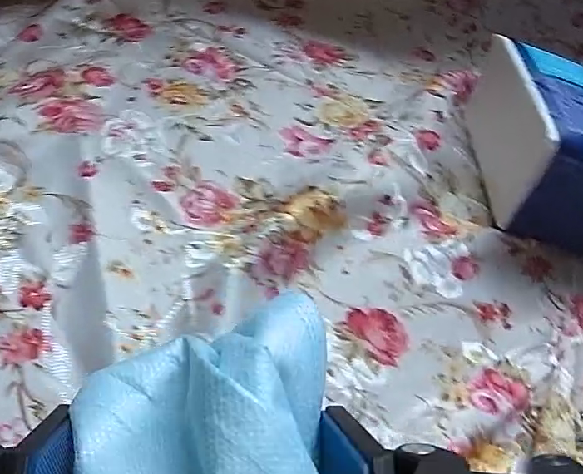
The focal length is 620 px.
Find the real distance, not the image one, between the surface at [120, 106] and the surface at [50, 214].

Roughly 7.4 cm in a straight line.

I'd like the distance from the camera to the surface at [437, 5].

The surface at [437, 5] sits about 37.4 cm away.

please estimate depth for the surface at [120, 106]

It's roughly 27.2 cm from the lens.

